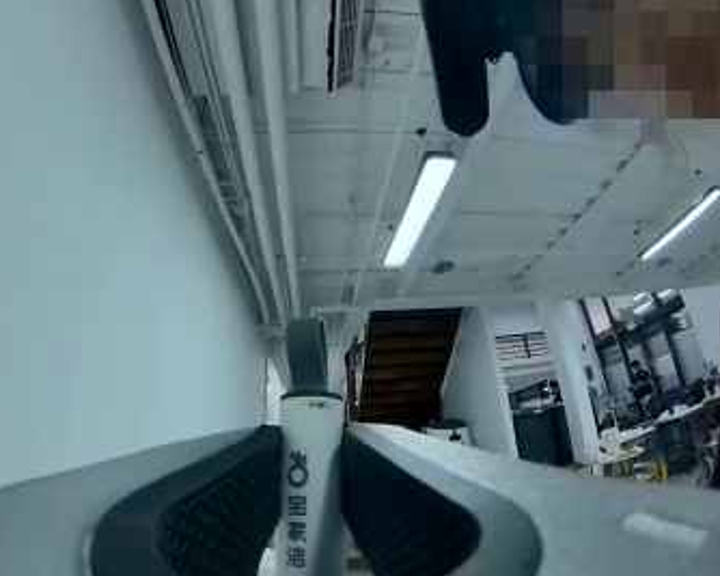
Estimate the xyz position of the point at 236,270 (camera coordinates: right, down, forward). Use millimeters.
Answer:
(-1053, -142, 2641)

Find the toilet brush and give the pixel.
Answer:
(307,553)

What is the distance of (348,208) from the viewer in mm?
2598

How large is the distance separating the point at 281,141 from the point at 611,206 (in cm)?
318.9

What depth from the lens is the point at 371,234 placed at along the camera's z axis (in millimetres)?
2617

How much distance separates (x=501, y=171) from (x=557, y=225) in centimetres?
125.1

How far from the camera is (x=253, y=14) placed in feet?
3.297

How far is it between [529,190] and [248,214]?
2306 millimetres

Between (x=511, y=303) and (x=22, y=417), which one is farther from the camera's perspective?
(x=511, y=303)

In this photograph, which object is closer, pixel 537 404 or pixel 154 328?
pixel 154 328

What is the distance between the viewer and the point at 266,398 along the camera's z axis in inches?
158.97

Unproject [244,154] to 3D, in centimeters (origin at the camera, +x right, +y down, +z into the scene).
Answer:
(-58.5, -69.3, 153.0)

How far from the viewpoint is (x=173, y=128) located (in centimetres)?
132.2

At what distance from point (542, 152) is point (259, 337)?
3372mm

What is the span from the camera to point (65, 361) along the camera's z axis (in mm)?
638

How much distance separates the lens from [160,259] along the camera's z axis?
1.248 m

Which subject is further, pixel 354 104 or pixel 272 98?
pixel 354 104

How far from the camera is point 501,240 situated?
10.831ft
